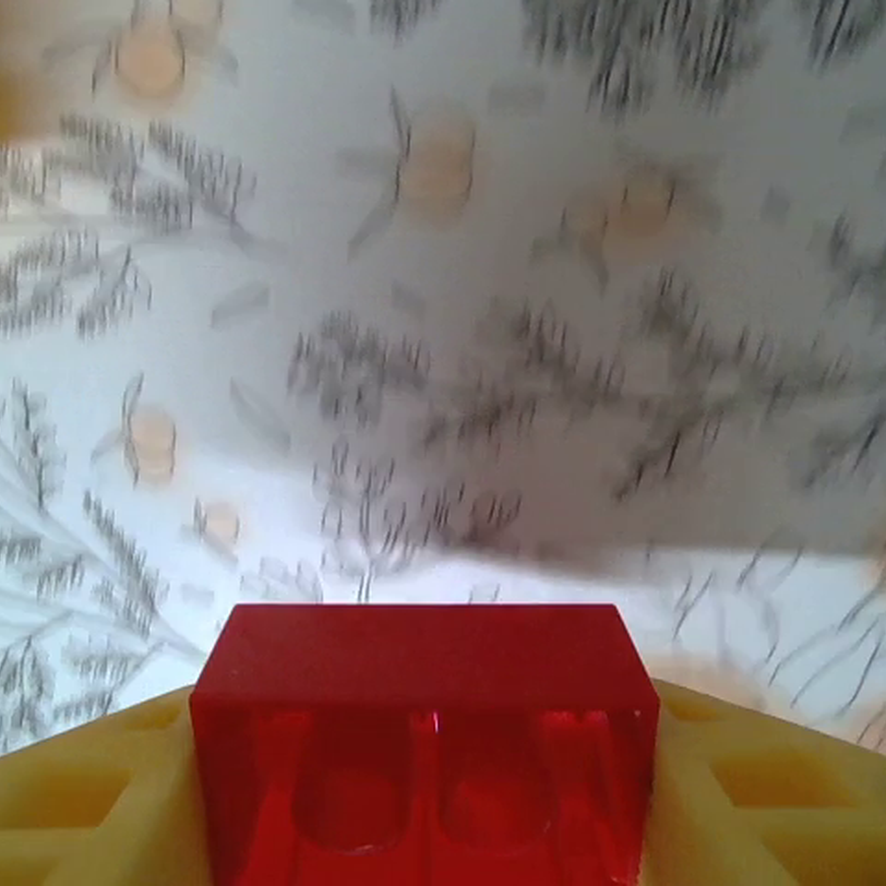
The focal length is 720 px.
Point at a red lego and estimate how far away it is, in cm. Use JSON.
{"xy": [388, 746], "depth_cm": 7.2}
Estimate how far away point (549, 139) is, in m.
0.101
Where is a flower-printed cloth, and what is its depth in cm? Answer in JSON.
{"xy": [462, 303], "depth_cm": 11.0}
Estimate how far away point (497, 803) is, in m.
0.071
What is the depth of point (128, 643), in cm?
14.4
